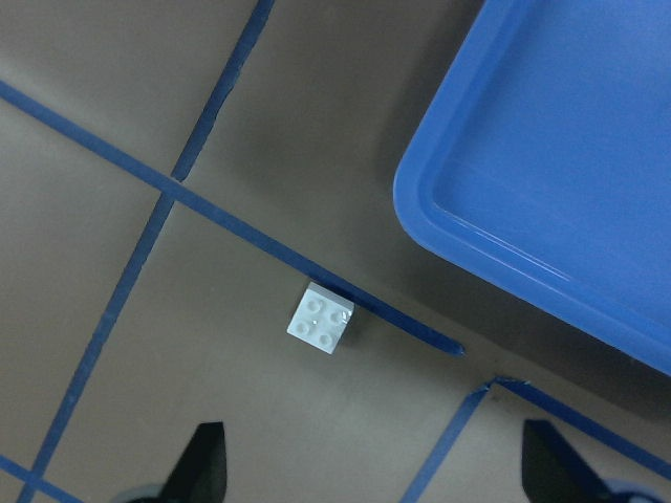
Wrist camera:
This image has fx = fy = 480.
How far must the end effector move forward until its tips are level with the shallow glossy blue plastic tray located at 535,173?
about 5.1 in

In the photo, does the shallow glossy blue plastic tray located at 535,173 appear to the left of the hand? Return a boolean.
false

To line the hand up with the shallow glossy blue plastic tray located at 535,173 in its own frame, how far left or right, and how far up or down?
right: 4.0 in and up: 3.6 in

